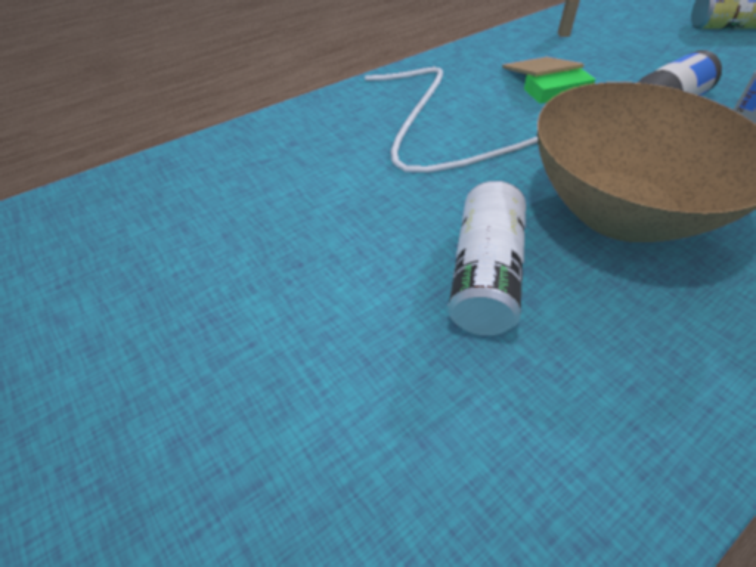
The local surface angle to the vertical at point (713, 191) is 39 degrees.
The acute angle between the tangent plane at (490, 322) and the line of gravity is 0 degrees.
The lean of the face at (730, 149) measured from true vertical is 27 degrees.
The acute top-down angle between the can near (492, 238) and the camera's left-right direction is 77 degrees.
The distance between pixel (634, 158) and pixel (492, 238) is 9.2 in.
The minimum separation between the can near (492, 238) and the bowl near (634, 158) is 1.1 in.
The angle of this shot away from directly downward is 41 degrees.
